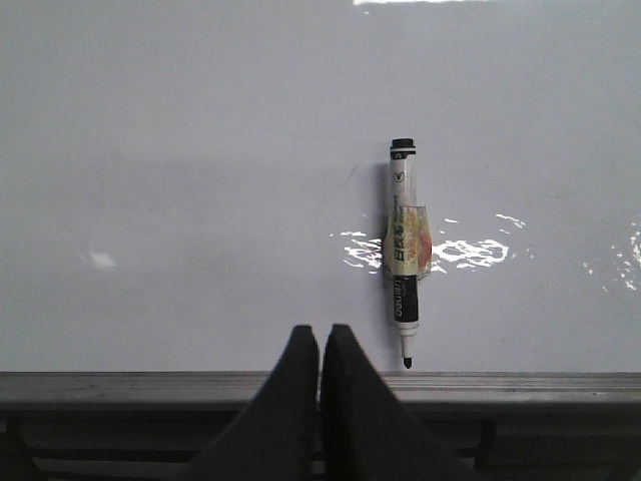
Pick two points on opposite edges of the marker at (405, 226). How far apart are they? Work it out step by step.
Real span ≈ 13.1 cm
Edge pixels: (403, 358), (408, 138)
Span in the image = √((408 − 403)² + (358 − 138)²) = 220 px
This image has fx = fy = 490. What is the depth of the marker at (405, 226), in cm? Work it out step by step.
Distance = focal length × real span ÷ span in the image = 490 × 13.1 ÷ 220 = 29.2 cm
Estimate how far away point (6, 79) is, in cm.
31.1
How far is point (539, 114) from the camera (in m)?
0.31
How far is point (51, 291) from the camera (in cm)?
31.2
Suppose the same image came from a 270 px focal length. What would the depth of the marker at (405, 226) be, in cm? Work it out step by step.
Distance = focal length × real span ÷ span in the image = 270 × 13.1 ÷ 220 = 16.1 cm
